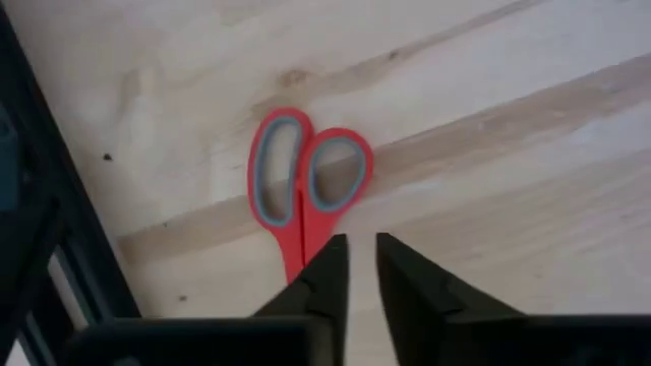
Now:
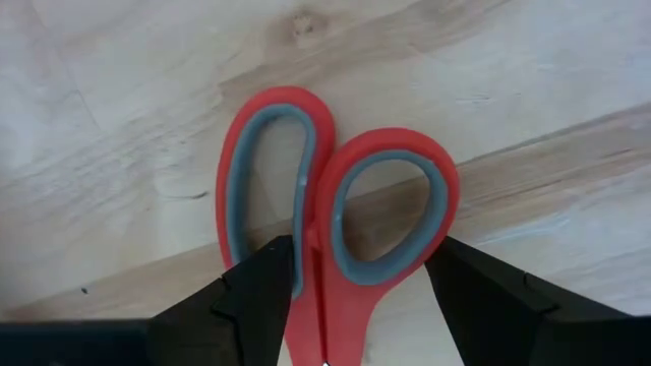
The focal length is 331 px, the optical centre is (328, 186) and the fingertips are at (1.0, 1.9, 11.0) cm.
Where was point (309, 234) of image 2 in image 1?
[297, 184]
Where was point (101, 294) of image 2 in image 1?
[175, 226]
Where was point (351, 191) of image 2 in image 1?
[319, 161]
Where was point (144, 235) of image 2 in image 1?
[204, 190]
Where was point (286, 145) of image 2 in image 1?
[285, 137]
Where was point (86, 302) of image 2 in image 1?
[165, 232]
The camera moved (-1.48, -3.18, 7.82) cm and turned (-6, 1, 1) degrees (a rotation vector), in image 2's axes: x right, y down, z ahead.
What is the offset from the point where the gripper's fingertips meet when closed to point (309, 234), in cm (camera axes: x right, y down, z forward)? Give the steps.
Match in image 1: (297, 184)
Lens distortion: small
Corrected for the turn = (297, 184) rotated by (6, -1, -1) degrees = (291, 150)
Disparity in y = 150 − 234 = -84 px
Pixels from centre = 150 − 186 = -36 px
Depth = (focal length × move down − pixels from centre × move ahead) ÷ disparity = (331 × (-3.18) − (-36) × 7.82) ÷ (-84) = (-1052.58 − (-281.52)) ÷ (-84) = -771.06 ÷ (-84) = 9.2 cm
Right of the camera = (x − centre x) × depth ÷ focal length = (309 − 328) × 9.2 ÷ 331 = -0.5 cm
Down from the camera = (y − centre y) × depth ÷ focal length = (234 − 186) × 9.2 ÷ 331 = 1.3 cm
From the fingertips = (right, down, depth) − fingertips = (-0.5, 1.3, 9.2) − (1.0, 1.9, 11.0) = (-1.5, -0.6, -1.8) cm
If I closed now, would that point be between the fingertips? maybe
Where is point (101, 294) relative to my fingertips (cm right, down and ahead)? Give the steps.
Match in image 1: (175, 226)
Lens distortion: small
Corrected for the turn = (175, 226) rotated by (6, -1, -1) degrees = (170, 194)
Disparity in y = 194 − 294 = -100 px
Pixels from centre = 194 − 186 = 8 px
Depth = (focal length × move down − pixels from centre × move ahead) ÷ disparity = (331 × (-3.18) − 8 × 7.82) ÷ (-100) = (-1052.58 − 62.56) ÷ (-100) = -1115.14 ÷ (-100) = 11.2 cm
Right of the camera = (x − centre x) × depth ÷ focal length = (101 − 328) × 11.2 ÷ 331 = -7.7 cm
Down from the camera = (y − centre y) × depth ÷ focal length = (294 − 186) × 11.2 ÷ 331 = 3.7 cm
From the fingertips = (right, down, depth) − fingertips = (-7.7, 3.7, 11.2) − (1.0, 1.9, 11.0) = (-8.7, 1.8, 0.2) cm
If I closed now, would that point be between the fingertips? no
